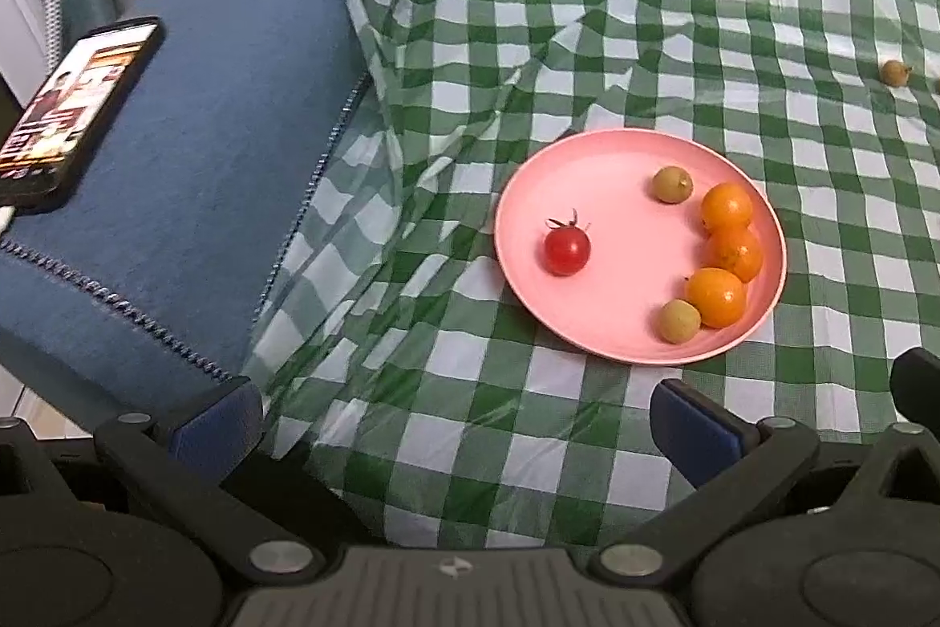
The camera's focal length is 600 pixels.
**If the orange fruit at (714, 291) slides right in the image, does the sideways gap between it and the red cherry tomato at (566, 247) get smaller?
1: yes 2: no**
2

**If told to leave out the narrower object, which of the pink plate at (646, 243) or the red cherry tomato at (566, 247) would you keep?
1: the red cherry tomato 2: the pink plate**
2

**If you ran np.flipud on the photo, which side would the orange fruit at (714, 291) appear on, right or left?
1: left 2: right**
2

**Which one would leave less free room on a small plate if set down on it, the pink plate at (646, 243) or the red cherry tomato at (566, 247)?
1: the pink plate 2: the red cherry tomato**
1

